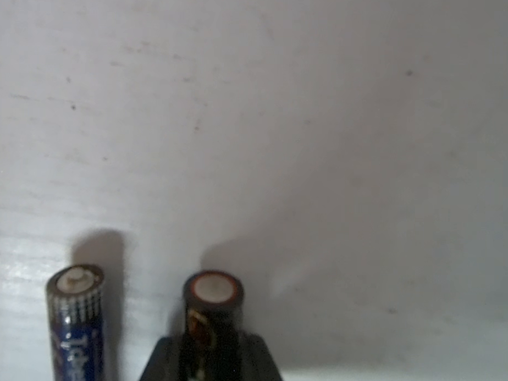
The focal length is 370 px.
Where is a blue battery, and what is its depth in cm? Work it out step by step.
Location: (76, 360)
Edge pixels: (53, 370), (104, 368)
Size in pixels = sqrt((104 - 53)^2 + (370 - 368)^2) = 51 px
Physical size: about 1.1 cm
Distance from the camera = focal length * physical size / size in pixels = 370 * 1.1 / 51 = 8.0 cm
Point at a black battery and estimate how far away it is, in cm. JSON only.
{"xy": [210, 365], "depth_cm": 7.9}
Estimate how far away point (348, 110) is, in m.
0.08
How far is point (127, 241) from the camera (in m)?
0.09
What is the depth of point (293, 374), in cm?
9.5
